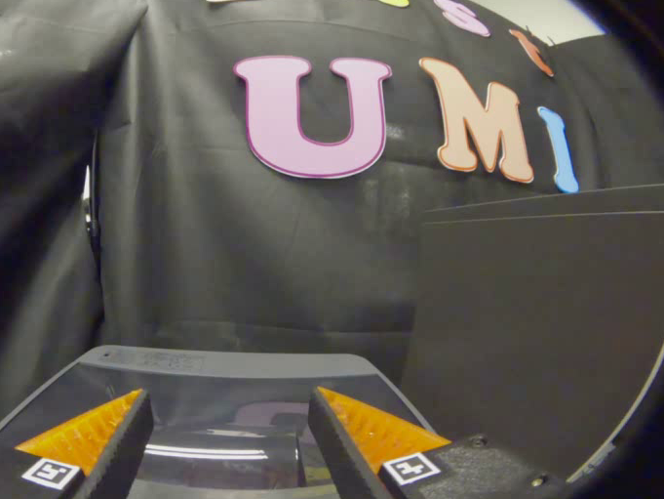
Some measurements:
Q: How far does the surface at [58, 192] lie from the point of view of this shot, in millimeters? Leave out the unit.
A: 334
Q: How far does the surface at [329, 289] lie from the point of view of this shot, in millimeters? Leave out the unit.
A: 584
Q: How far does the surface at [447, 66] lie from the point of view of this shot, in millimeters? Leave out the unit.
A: 578
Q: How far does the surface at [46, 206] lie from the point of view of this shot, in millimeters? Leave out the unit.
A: 313
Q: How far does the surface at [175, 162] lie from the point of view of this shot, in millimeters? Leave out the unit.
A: 509
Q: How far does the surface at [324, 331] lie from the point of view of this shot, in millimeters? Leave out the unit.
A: 584
